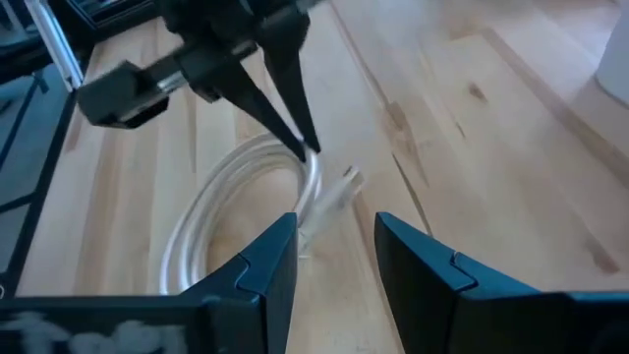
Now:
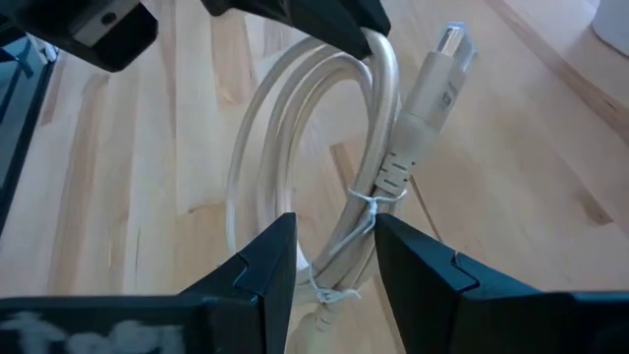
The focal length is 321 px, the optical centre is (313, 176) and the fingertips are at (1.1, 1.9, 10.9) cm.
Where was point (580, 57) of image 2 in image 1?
[584, 105]
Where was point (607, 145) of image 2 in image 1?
[612, 192]
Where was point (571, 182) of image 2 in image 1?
[578, 229]
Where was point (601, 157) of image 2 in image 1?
[607, 205]
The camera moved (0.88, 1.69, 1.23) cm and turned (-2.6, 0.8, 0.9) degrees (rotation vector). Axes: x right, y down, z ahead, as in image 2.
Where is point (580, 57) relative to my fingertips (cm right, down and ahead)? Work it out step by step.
Match in image 1: (584, 105)
Lens distortion: small
Corrected for the turn = (584, 105) rotated by (2.6, -0.8, -0.9) degrees = (578, 86)
Disparity in y = 86 - 57 = 29 px
Pixels from centre = 86 - 176 = -90 px
Depth = (focal length * move down - pixels from centre * move ahead) / disparity = (321 * 1.69 - (-90) * 1.23) / 29 = (542.49 - (-110.7)) / 29 = 653.19 / 29 = 22.5 cm
Right of the camera ~ 19.0 cm
Down from the camera ~ -8.4 cm
Offset = (right, down, depth) - fingertips = (19.0, -8.4, 22.5) - (1.1, 1.9, 10.9) = (17.9, -10.3, 11.6) cm
Between the fingers? no
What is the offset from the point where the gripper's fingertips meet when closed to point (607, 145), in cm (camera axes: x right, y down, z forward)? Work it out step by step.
Match in image 1: (612, 192)
Lens distortion: small
Corrected for the turn = (612, 192) rotated by (2.6, -0.8, -0.9) degrees = (604, 173)
Disparity in y = 173 - 145 = 28 px
Pixels from centre = 173 - 176 = -3 px
Depth = (focal length * move down - pixels from centre * move ahead) / disparity = (321 * 1.69 - (-3) * 1.23) / 28 = (542.49 - (-3.69)) / 28 = 546.18 / 28 = 19.5 cm
Right of the camera ~ 18.2 cm
Down from the camera ~ -1.9 cm
Offset = (right, down, depth) - fingertips = (18.2, -1.9, 19.5) - (1.1, 1.9, 10.9) = (17.1, -3.8, 8.6) cm
Between the fingers? no
